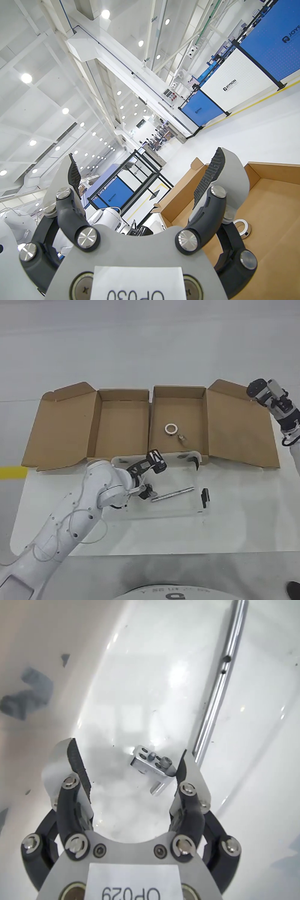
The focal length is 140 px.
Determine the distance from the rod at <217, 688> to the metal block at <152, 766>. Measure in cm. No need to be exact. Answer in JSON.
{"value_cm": 9}
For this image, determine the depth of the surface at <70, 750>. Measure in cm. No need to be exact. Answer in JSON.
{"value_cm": 10}
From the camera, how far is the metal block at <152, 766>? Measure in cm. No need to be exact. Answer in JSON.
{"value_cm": 12}
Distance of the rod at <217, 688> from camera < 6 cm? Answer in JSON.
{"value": false}
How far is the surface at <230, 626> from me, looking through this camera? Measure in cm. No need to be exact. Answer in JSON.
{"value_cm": 12}
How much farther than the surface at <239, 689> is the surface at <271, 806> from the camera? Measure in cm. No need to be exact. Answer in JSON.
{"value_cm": 3}
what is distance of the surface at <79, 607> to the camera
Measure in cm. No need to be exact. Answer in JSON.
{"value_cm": 8}
